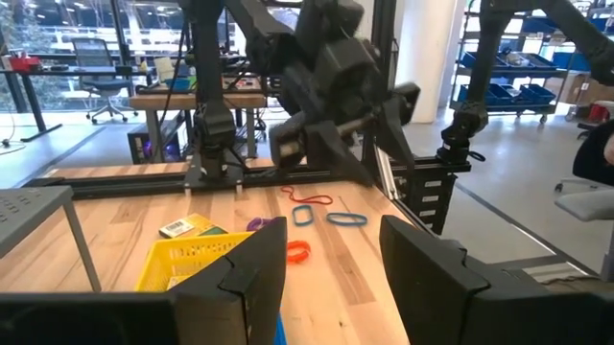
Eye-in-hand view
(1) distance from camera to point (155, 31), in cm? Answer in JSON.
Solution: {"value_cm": 362}
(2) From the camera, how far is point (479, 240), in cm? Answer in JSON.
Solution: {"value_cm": 201}
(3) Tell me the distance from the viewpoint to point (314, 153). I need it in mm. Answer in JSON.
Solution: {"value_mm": 329}
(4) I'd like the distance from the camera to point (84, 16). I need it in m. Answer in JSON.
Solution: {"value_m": 3.53}
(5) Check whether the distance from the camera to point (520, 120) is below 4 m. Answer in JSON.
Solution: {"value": false}
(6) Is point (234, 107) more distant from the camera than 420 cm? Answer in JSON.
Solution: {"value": false}
